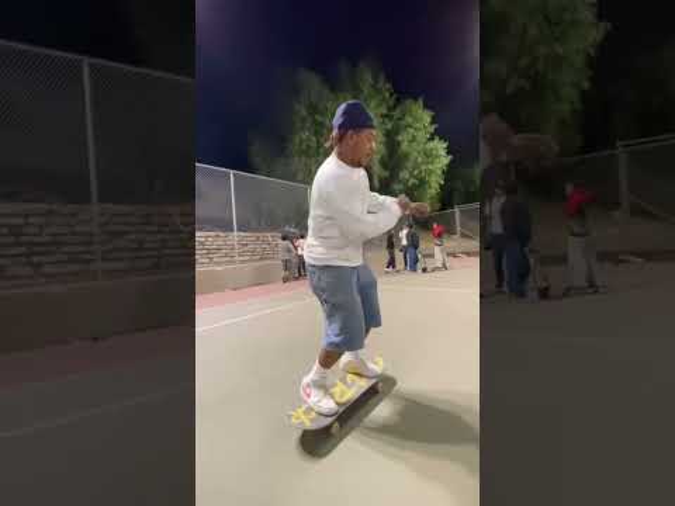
**Question:** Compute the norm of the vector from the man on skateboard at (345, 252) to the white sneaker at (359, 366).
(A) 0.66 m
(B) 0.37 m
**Answer:** A

**Question:** Please estimate the real-world length of the man on skateboard at (345, 252), taking its longest visible dimension.
(A) 1.03 m
(B) 1.67 m
**Answer:** B

**Question:** Range to the man on skateboard at (345, 252)?
(A) 2.88 m
(B) 0.73 m
(C) 1.45 m
**Answer:** A

**Question:** 0.2 m wide hole, the white sneaker at (359, 366) pass or not
(A) Yes
(B) No
**Answer:** A

**Question:** Checking: how far is the white sneaker at (359, 366) from my camera right now?
(A) 4.89 m
(B) 7.92 m
(C) 3.02 m
(D) 12.81 m
**Answer:** C

